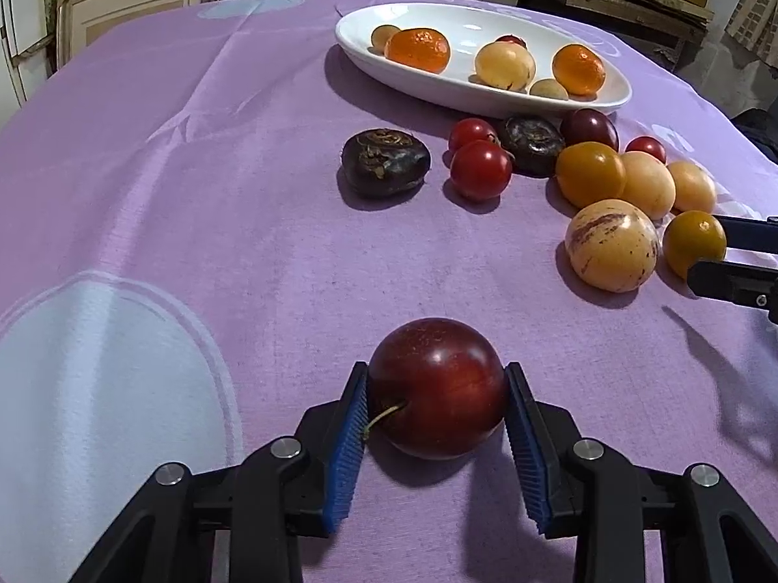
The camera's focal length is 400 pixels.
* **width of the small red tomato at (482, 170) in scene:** 1.2 inches.
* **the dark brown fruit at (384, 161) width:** 1.7 inches.
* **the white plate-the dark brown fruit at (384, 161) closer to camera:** The dark brown fruit.
